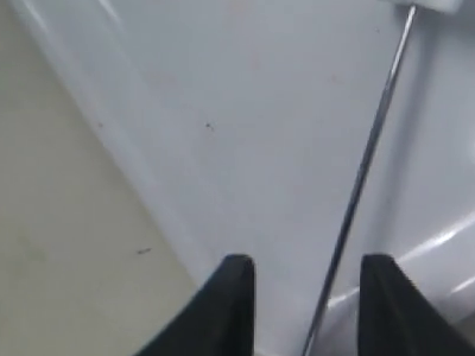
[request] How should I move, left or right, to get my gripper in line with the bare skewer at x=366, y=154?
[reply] right
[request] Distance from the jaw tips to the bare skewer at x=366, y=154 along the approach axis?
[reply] 34 mm
